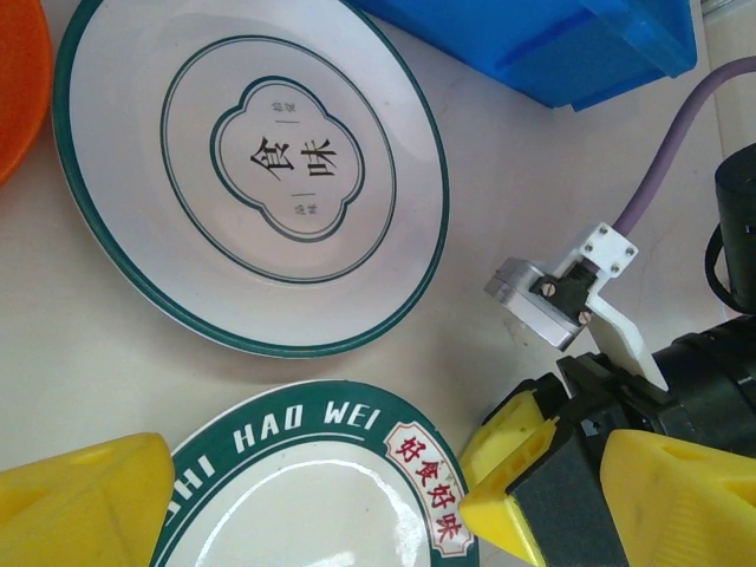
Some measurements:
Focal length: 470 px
Quick one: in the image, is the blue plastic bin at pixel (555,46) right of the white line-drawing plate at pixel (266,164) or left of it?
(A) left (B) right
B

From the camera's view, is the green-lettered plate at pixel (318,484) to the right of my hand?
(A) No (B) Yes
A

If the robot picked up the blue plastic bin at pixel (555,46), which way would it have to carry it in the image to reach the green-lettered plate at pixel (318,484), down or up?
(A) down (B) up
A

which way does the white line-drawing plate at pixel (266,164) move in the image to get to the blue plastic bin at pixel (555,46), up or down?
(A) down (B) up
B

